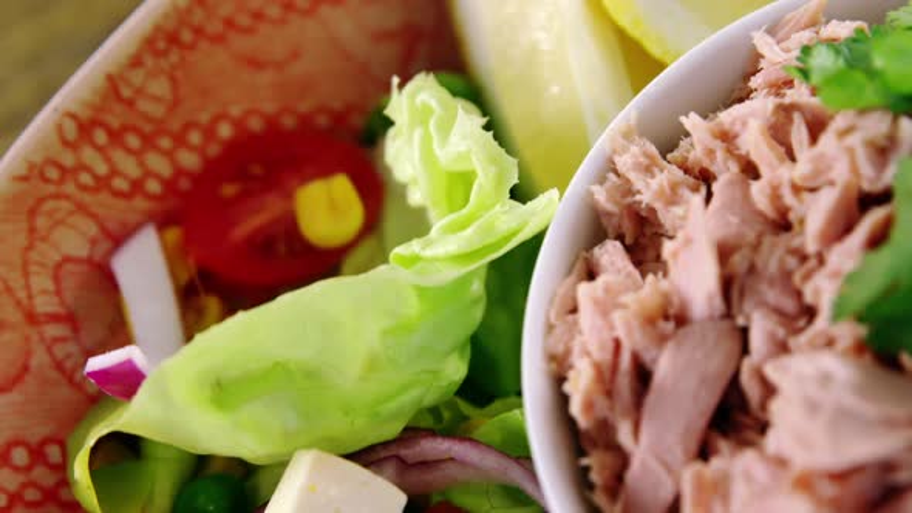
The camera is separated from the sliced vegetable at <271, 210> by 201 mm.
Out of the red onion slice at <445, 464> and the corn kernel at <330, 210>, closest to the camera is the red onion slice.
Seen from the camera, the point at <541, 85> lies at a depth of 185 mm.
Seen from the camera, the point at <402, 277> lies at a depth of 164 mm.
